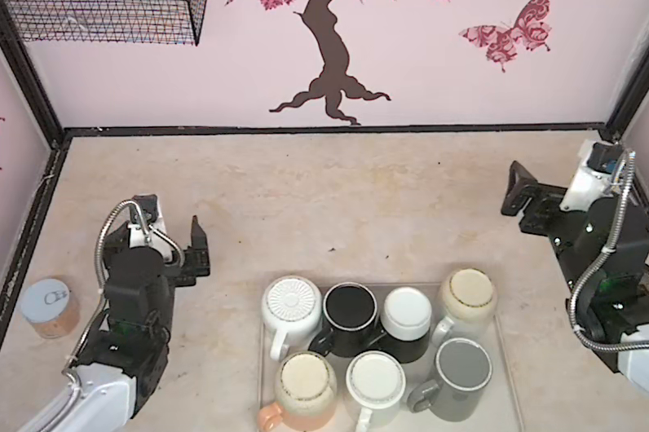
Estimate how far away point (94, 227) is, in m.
1.087
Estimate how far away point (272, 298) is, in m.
0.889
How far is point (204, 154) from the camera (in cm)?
120.4
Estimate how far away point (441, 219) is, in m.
1.099
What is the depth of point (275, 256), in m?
1.049
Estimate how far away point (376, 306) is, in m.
0.867
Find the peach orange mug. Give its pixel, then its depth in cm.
(306, 381), 80.1 cm
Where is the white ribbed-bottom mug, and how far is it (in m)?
(292, 306), 0.880 m
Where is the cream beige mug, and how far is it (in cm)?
(467, 295), 88.9 cm
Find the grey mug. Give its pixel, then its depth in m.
(464, 368), 0.792 m
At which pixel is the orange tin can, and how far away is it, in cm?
(48, 305), 91.9 cm
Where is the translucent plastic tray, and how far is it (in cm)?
(495, 424), 85.5 cm
